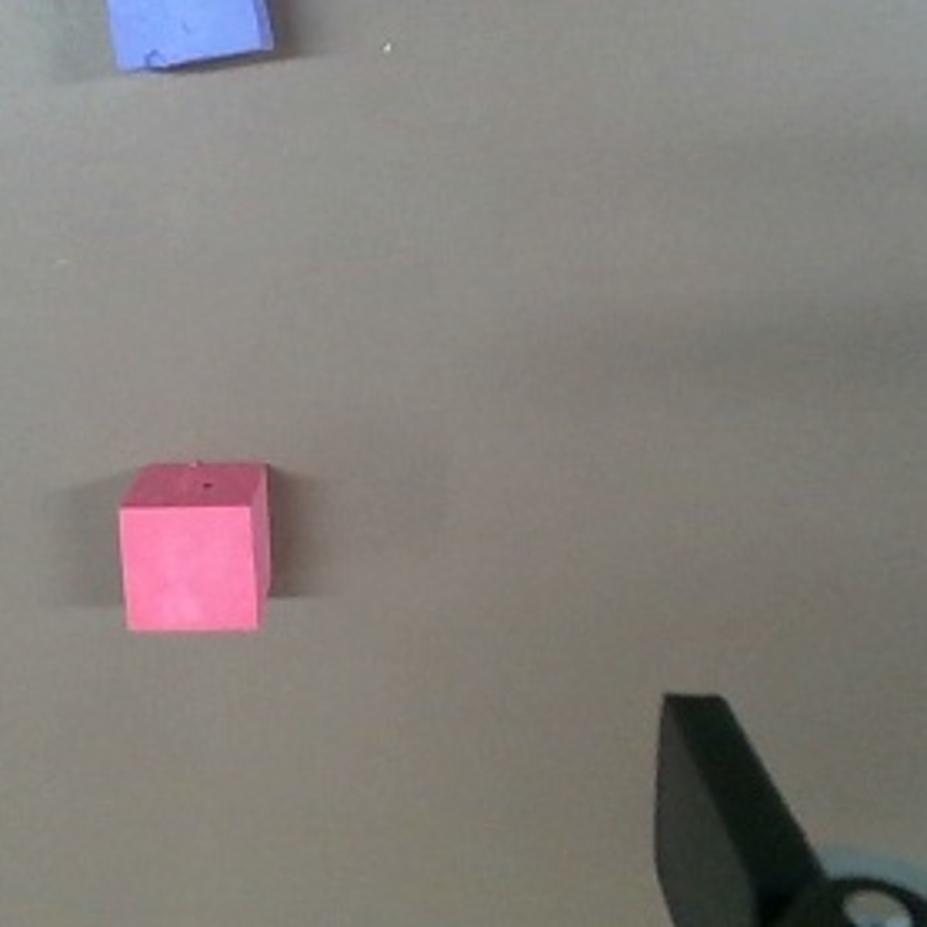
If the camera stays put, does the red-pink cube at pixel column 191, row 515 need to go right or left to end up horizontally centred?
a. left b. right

b

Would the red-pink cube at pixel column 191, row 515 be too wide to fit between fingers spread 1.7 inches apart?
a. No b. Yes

b

